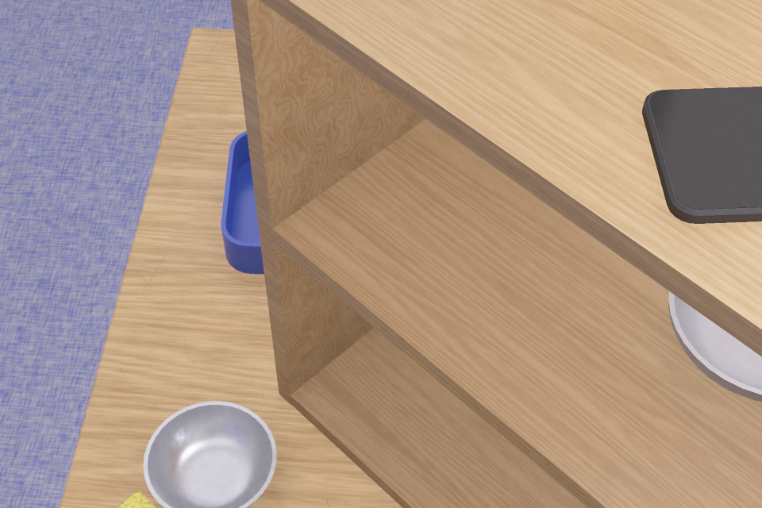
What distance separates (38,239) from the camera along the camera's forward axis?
1800 mm

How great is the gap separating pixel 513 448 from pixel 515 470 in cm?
1.7

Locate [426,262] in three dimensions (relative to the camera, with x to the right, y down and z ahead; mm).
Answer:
(28, 5, 695)

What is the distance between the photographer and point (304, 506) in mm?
826

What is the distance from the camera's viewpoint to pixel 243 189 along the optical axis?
100.9 cm

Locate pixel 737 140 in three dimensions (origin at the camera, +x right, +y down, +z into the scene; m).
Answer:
(0.148, -0.047, 0.474)

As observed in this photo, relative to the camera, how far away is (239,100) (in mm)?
1083

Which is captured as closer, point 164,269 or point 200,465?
point 200,465

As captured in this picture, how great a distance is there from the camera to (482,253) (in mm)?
700

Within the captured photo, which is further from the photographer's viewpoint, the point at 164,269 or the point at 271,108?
the point at 164,269

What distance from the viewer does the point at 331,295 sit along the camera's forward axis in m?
0.82

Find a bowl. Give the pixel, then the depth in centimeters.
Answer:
(210, 457), 84.5 centimeters

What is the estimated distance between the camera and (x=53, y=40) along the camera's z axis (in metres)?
2.09

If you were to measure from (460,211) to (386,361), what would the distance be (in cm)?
20.4

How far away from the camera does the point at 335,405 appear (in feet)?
2.83

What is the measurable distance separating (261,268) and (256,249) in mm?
26

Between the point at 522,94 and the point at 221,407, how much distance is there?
0.43m

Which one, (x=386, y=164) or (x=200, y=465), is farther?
(x=200, y=465)
